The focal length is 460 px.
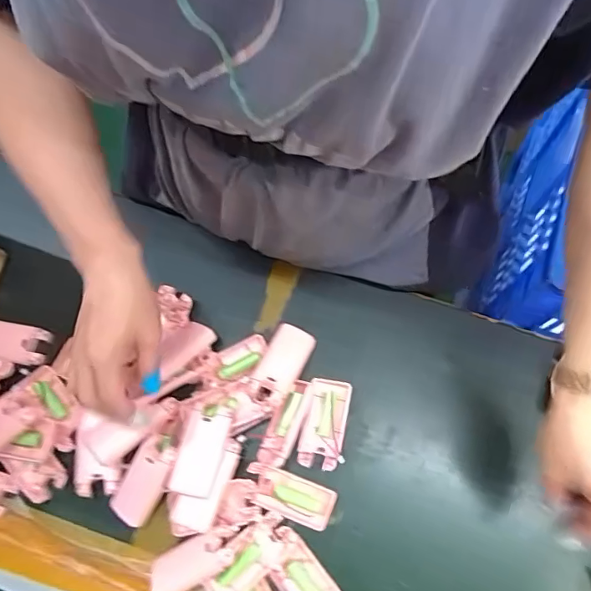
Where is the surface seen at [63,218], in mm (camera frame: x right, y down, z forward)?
(-178, -56, 387)

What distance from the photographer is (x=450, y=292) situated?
1.710 ft

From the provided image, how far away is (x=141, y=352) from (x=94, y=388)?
1.96 inches

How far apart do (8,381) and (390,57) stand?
1.662 feet

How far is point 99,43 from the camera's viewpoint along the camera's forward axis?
244 mm

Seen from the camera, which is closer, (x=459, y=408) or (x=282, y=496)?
(x=282, y=496)

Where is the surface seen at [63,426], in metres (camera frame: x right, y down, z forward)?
(-0.246, 0.143, 0.505)

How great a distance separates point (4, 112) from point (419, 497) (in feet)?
1.89

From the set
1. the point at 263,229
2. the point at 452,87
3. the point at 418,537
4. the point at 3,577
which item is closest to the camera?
the point at 452,87

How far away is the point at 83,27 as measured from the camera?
0.24m

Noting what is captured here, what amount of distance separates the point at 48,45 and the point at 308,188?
0.16 m

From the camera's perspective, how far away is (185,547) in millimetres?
445

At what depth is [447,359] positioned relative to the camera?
1.948ft

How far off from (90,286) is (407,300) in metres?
0.39

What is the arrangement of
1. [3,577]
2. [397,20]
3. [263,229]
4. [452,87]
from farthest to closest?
1. [3,577]
2. [263,229]
3. [452,87]
4. [397,20]

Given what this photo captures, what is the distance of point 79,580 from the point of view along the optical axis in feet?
1.46

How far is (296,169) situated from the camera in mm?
337

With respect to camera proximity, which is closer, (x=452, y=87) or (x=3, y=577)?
(x=452, y=87)

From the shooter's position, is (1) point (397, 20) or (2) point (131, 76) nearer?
(1) point (397, 20)

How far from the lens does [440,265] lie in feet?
1.60

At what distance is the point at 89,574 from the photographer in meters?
0.44

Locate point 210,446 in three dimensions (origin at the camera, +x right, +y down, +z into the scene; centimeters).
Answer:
(-8.4, 15.3, 45.8)

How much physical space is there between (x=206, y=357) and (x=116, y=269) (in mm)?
154
